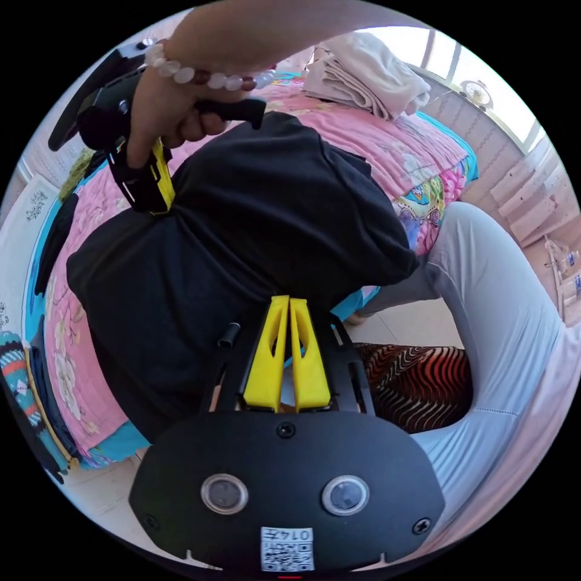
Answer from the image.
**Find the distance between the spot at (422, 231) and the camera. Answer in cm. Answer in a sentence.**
The distance from the camera to the spot at (422, 231) comes out to 25.5 cm.

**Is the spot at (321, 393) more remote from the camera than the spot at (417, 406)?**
no

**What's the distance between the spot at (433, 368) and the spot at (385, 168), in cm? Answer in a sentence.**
Measured in 3D, the distance from the spot at (433, 368) to the spot at (385, 168) is 30.7 cm.

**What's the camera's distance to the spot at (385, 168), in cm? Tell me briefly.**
The spot at (385, 168) sits 19.5 cm from the camera.

